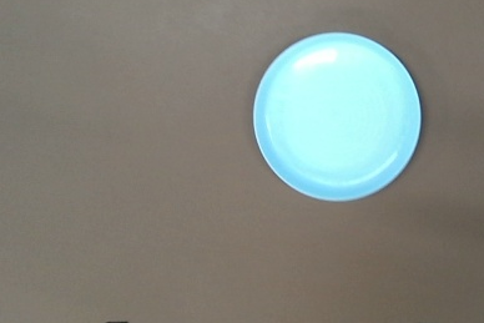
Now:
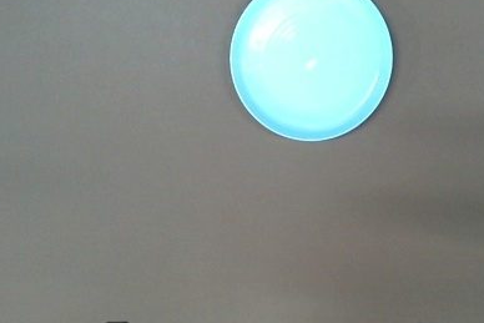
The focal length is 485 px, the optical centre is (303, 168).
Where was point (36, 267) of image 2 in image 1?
[43, 281]
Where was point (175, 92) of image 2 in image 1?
[196, 132]
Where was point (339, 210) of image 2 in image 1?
[347, 269]
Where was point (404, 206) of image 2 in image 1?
[414, 275]
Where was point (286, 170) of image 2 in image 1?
[298, 222]
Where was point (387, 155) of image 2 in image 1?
[402, 222]
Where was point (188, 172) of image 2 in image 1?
[200, 211]
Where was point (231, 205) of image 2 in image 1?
[239, 249]
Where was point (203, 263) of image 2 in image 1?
[205, 302]
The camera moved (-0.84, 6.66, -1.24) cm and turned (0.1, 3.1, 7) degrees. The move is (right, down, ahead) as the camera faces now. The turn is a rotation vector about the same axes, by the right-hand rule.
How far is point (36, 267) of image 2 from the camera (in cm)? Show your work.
Match in image 1: (43, 281)
Lens distortion: small
With the camera's turn undone = (43, 281) rotated by (-0.1, -3.1, -7) degrees = (25, 319)
Disparity in y = 319 - 267 = 52 px
Pixels from centre = 319 - 168 = 151 px
Depth = (focal length · move down - pixels from centre · move ahead) / disparity = (485 · 6.66 - 151 · (-1.24)) / 52 = (3230.1 - (-187.24)) / 52 = 3417.34 / 52 = 65.7 cm
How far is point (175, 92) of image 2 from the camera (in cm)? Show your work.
Match in image 1: (196, 132)
Lens distortion: small
With the camera's turn undone = (196, 132) rotated by (-0.1, -3.1, -7) degrees = (165, 147)
Disparity in y = 147 - 92 = 55 px
Pixels from centre = 147 - 168 = -21 px
Depth = (focal length · move down - pixels from centre · move ahead) / disparity = (485 · 6.66 - (-21) · (-1.24)) / 55 = (3230.1 - 26.04) / 55 = 3204.06 / 55 = 58.3 cm
